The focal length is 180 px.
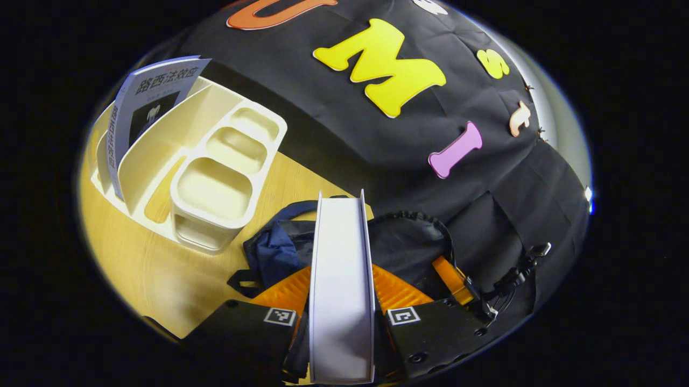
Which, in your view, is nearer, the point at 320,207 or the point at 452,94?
the point at 320,207

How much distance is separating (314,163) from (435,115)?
48.0cm

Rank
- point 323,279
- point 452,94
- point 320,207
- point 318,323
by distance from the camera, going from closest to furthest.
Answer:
point 318,323, point 323,279, point 320,207, point 452,94

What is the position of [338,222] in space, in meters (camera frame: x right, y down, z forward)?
(-0.004, 0.025, 0.139)

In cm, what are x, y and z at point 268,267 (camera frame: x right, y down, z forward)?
(-13.7, 15.0, 26.4)

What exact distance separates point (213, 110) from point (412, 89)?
523 millimetres

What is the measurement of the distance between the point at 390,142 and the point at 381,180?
193 millimetres

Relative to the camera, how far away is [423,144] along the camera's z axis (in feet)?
1.837

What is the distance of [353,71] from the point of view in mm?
344

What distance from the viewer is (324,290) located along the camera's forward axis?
9.3 cm

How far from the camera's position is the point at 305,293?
0.298 ft

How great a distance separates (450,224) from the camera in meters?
0.686

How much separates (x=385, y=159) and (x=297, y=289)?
582mm

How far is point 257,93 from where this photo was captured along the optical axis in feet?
1.127

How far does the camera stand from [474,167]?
58.7cm

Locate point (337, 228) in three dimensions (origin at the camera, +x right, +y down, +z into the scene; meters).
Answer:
(-0.004, 0.030, 0.134)

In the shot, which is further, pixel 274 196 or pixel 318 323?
pixel 274 196

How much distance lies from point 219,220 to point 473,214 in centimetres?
94.3

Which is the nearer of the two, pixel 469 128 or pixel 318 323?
pixel 318 323

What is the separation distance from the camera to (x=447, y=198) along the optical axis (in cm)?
65.5

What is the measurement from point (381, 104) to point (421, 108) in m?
0.146

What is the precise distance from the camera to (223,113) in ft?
0.692

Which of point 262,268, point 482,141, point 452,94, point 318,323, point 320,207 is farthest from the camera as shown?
point 482,141
